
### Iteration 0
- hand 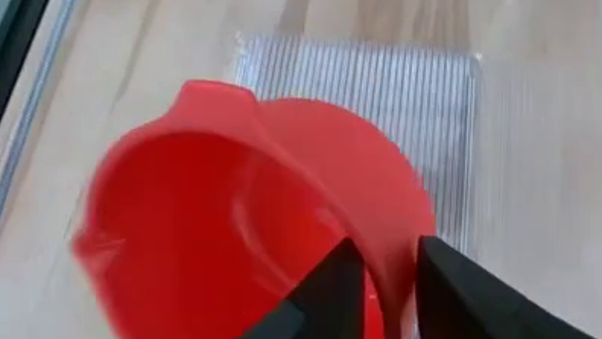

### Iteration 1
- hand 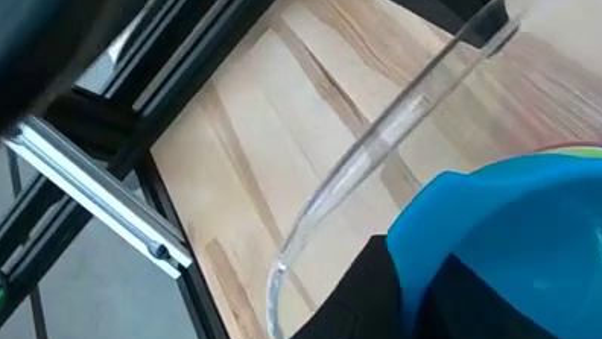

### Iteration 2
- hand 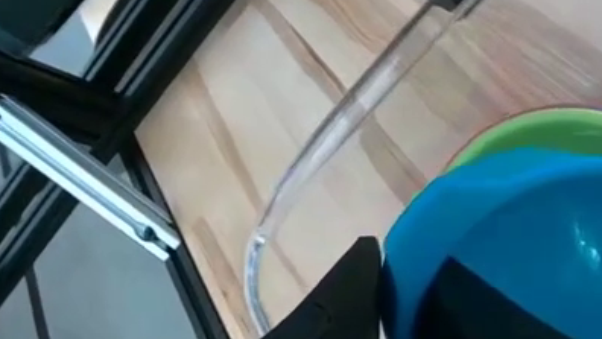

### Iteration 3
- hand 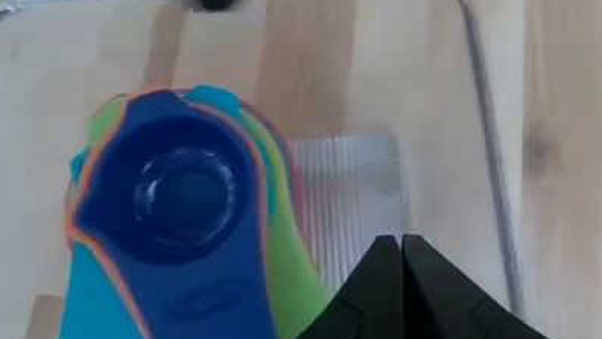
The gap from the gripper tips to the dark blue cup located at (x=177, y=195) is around 90 millimeters.
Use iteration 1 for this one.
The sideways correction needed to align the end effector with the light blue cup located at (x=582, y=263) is 42 millimeters to the right.
